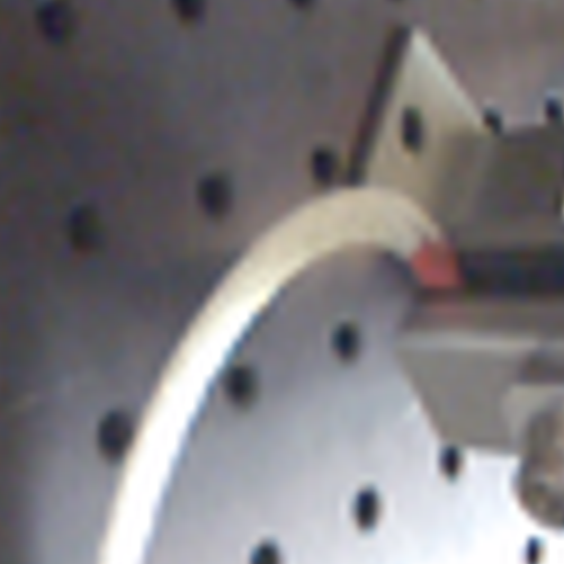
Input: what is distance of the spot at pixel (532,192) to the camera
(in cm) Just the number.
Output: 18.0
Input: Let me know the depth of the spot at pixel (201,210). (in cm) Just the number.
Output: 15.9
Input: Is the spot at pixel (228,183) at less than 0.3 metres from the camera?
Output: Yes.
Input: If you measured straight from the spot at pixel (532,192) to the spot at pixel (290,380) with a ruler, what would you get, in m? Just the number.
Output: 0.056
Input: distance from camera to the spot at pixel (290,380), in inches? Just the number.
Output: 6.5
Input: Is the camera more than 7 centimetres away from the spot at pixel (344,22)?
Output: Yes.
